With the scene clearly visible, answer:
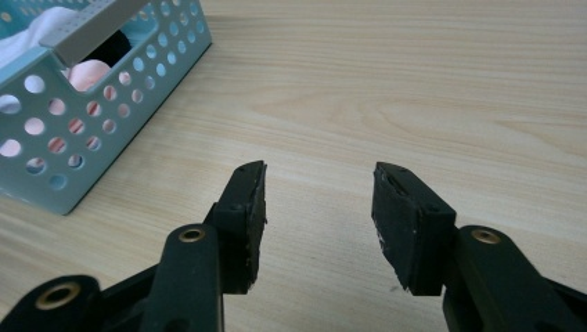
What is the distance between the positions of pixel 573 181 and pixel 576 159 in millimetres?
15

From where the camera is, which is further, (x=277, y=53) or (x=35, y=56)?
(x=277, y=53)

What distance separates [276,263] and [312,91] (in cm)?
12.6

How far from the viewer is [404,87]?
209mm

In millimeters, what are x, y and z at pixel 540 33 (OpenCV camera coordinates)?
(183, -98, 221)

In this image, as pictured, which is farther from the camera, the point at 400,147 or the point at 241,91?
the point at 241,91

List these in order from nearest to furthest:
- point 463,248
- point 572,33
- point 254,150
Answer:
1. point 463,248
2. point 254,150
3. point 572,33

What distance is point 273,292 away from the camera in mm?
141

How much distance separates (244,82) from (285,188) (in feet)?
0.357

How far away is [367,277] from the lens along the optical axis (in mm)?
138

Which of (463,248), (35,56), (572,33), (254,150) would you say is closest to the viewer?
(463,248)

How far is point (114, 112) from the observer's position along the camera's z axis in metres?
0.195

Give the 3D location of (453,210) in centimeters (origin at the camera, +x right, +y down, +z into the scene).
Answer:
(3.7, 1.0, 6.9)

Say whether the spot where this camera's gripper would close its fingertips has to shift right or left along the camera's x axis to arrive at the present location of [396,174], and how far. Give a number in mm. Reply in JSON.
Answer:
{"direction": "right", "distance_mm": 22}

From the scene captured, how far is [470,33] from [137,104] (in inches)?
10.09

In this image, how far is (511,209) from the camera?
0.481ft

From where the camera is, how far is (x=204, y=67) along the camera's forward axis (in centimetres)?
26.0

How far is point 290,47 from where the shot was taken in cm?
25.8

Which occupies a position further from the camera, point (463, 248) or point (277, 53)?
point (277, 53)

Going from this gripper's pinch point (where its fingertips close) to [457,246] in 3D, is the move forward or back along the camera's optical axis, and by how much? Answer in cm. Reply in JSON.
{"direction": "back", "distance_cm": 4.5}

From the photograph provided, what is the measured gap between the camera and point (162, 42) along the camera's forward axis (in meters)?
0.221

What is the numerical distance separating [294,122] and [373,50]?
95 mm

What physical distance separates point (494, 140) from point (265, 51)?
186 mm

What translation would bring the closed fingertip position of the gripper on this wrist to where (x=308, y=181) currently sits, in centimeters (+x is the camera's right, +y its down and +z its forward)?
(0.0, 0.3, 6.2)

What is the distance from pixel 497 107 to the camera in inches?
7.32

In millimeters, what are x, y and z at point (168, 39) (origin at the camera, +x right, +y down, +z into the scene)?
(-94, -95, 225)

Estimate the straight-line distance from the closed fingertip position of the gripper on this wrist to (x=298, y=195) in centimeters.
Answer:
5.9
